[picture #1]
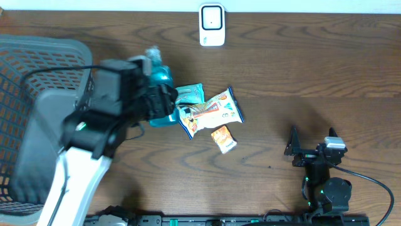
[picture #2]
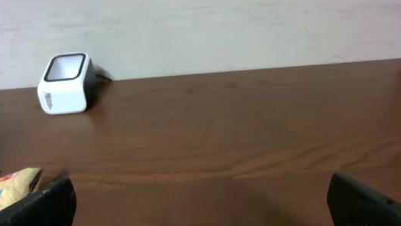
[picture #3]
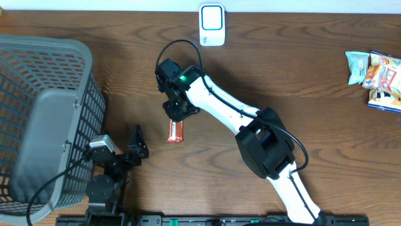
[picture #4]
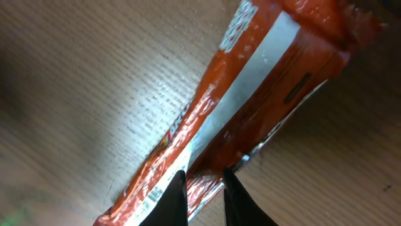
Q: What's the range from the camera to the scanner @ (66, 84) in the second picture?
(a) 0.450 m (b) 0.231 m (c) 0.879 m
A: (a)
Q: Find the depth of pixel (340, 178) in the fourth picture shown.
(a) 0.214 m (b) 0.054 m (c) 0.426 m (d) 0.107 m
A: (d)
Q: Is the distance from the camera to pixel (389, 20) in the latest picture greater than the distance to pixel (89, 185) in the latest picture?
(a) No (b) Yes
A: (a)
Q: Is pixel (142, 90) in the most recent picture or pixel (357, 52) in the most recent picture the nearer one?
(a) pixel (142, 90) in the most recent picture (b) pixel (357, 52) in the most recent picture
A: (b)
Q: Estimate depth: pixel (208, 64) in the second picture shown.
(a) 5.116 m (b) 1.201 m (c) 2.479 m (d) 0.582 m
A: (d)
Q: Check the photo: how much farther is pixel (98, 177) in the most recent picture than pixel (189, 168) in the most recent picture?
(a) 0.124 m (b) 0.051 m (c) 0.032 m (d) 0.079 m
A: (c)
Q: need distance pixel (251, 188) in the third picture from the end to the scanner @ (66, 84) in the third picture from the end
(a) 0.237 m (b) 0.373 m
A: (b)
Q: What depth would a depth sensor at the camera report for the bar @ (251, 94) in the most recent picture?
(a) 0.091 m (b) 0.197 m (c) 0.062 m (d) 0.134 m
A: (a)
